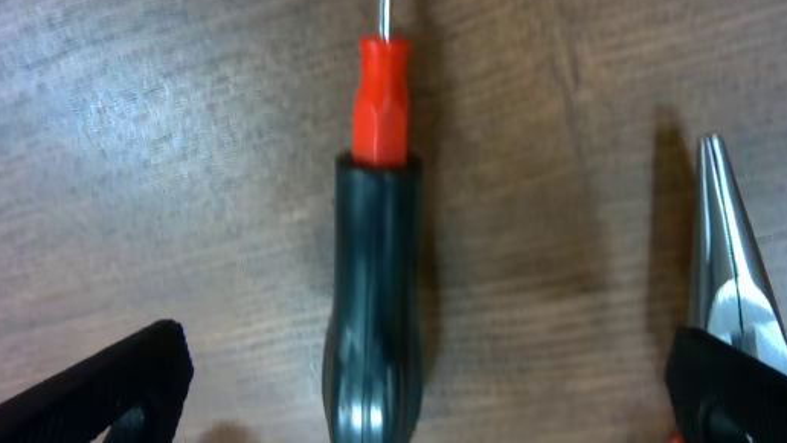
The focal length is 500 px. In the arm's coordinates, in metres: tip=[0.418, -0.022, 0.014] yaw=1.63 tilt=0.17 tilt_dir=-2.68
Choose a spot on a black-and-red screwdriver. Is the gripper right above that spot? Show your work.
Black-and-red screwdriver: at (372, 353)
Going straight down, the gripper lands at: (433, 288)
Offset right in the picture ~ -0.011 m
Offset up in the picture ~ -0.006 m
Picture right, in the arm's axes = (cos(yaw), sin(yaw)) = (cos(1.63), sin(1.63)) = (-0.059, 0.998)
Picture up, in the arm's axes = (-sin(yaw), cos(yaw)) = (-0.998, -0.059)
Move = offset right * picture right + offset up * picture up = -0.011 * (-0.059, 0.998) + (-0.006) * (-0.998, -0.059) = (0.007, -0.011) m
Goal = tip + move = (0.418, -0.022) + (0.007, -0.011) = (0.425, -0.033) m
Length of the move = sqrt(0.007**2 + (-0.011)**2) = 0.013 m
Lined up (within 0.02 m)? 0.013 < 0.02, so yes
